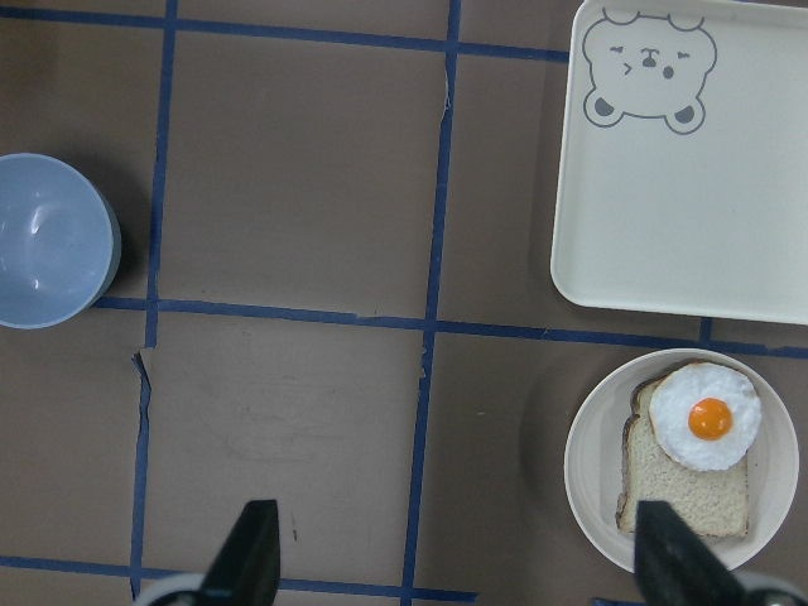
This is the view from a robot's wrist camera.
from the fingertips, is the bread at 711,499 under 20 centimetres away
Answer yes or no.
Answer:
no
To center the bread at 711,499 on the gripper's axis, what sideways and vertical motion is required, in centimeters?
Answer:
24.4 centimetres to the right, 14.1 centimetres down
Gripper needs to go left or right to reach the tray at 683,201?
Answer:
right
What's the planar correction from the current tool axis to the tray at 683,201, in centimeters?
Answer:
22.5 centimetres to the right, 11.0 centimetres up
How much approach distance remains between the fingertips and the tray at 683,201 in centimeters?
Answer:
35.5 centimetres
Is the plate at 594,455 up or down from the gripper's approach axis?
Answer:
down
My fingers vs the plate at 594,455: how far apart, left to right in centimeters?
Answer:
14.8 centimetres to the right
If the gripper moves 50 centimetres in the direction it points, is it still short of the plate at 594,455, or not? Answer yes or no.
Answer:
no
